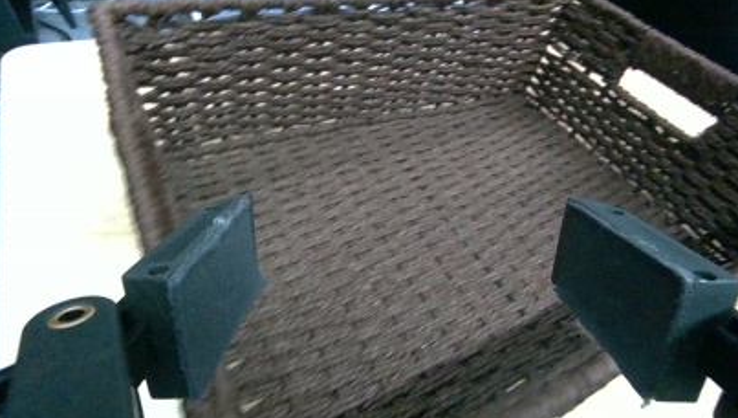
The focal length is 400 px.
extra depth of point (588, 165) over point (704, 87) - 3.3 inches.
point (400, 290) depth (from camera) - 10.4 inches.
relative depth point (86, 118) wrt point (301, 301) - 2.8 inches.
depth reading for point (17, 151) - 11.4 inches.
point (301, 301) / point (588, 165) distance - 11.8 inches.
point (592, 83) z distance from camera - 14.4 inches.
